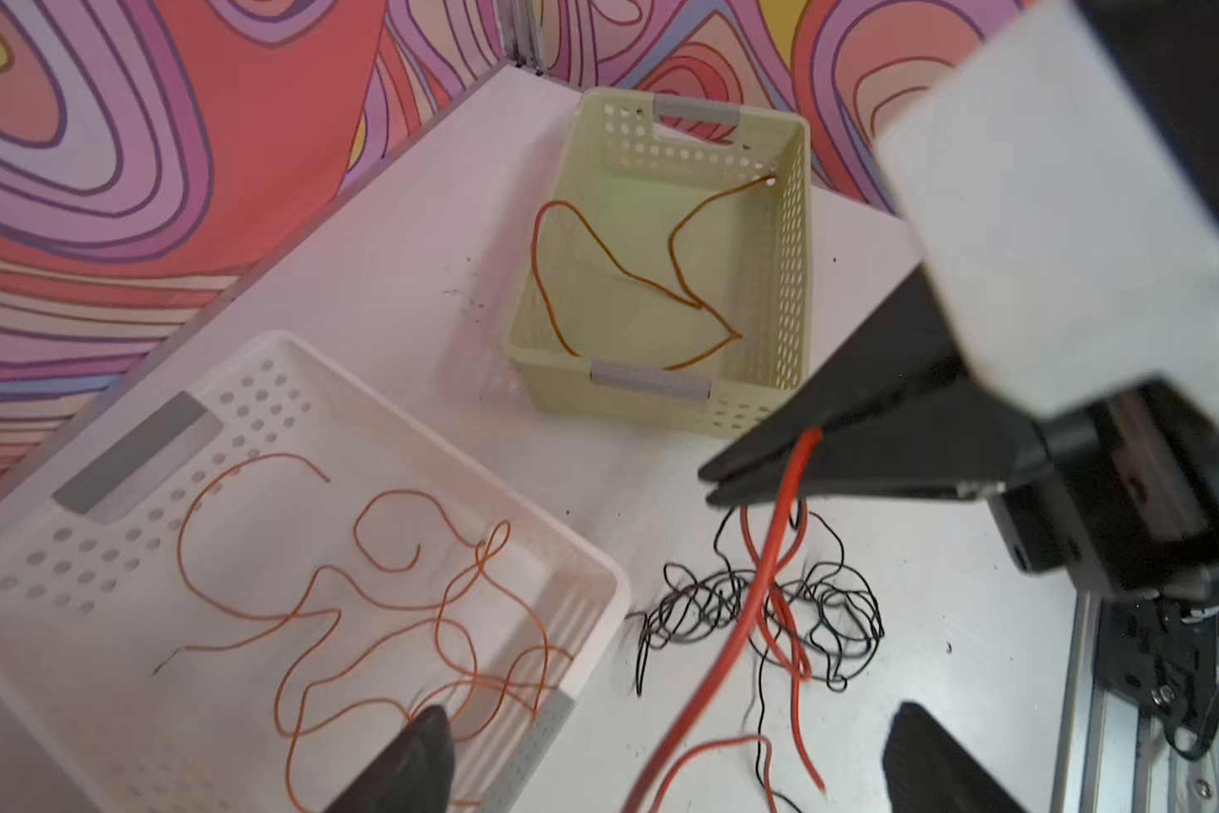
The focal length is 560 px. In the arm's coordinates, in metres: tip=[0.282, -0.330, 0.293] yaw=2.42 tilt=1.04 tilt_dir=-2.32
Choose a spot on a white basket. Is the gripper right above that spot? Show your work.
White basket: pixel (74, 573)
Going straight down, the gripper lands at: (642, 787)
Gap right in the picture ≈ -0.334 m
Gap up in the picture ≈ 0.102 m
Picture right, in the arm's axes = (cos(yaw), sin(yaw)) = (cos(2.42), sin(2.42)) = (-0.751, 0.661)
Picture up, in the arm's axes = (-sin(yaw), cos(yaw)) = (-0.661, -0.751)
Move = gap right × picture right + gap up × picture up = -0.334 × (-0.751, 0.661) + 0.102 × (-0.661, -0.751) = (0.183, -0.297) m
Target = tip + move = (0.282, -0.330) + (0.183, -0.297) = (0.465, -0.627) m
Distance to move = √(0.183² + (-0.297)²) = 0.349 m
Lined up (within 0.02 m)? 0.349 ≥ 0.02, so no
